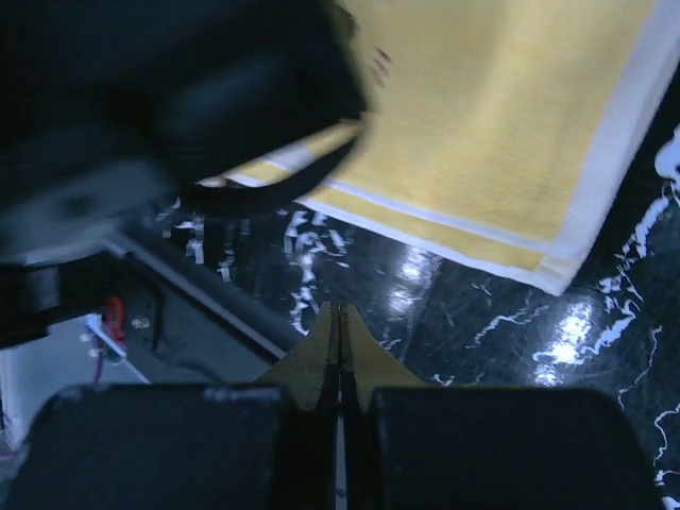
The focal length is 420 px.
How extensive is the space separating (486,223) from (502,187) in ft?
0.064

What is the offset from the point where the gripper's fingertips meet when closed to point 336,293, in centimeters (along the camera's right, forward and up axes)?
(-0.4, 12.9, -0.3)

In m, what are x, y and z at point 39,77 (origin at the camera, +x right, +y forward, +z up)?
(-0.050, 0.068, 0.030)

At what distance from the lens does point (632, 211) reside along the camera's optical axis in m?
0.178

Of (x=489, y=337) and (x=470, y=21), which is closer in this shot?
(x=470, y=21)

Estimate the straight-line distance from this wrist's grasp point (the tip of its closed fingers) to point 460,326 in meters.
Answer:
0.109

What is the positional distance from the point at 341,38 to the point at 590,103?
0.145 m

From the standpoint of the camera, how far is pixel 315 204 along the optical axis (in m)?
0.260

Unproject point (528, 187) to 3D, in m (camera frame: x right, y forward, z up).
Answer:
(0.088, 0.197, 0.034)

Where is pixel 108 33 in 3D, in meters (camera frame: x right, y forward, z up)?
(-0.038, 0.067, 0.037)

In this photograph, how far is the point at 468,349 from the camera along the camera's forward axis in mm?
233

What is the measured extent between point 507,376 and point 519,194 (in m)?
0.097

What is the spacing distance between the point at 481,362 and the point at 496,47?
16.1 cm

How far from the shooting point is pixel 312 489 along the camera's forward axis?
0.062 meters

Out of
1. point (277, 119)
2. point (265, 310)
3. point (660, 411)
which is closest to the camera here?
point (277, 119)

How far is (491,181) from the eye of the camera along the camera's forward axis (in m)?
0.206

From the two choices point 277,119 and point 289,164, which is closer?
point 277,119

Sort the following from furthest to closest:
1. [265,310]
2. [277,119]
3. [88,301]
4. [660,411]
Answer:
[88,301] > [265,310] > [660,411] > [277,119]

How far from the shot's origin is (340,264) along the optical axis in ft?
0.890

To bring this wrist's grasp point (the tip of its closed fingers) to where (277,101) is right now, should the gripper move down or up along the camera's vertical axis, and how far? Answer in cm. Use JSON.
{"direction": "up", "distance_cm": 5.4}

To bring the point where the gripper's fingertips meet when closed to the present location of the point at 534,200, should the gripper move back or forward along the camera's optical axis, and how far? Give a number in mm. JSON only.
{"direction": "forward", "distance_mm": 48}

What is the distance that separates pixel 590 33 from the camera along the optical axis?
0.172 meters

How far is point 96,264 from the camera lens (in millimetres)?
418

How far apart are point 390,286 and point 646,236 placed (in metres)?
0.130

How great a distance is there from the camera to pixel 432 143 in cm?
21.6

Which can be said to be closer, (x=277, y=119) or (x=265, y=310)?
(x=277, y=119)

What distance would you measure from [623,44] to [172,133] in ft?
0.591
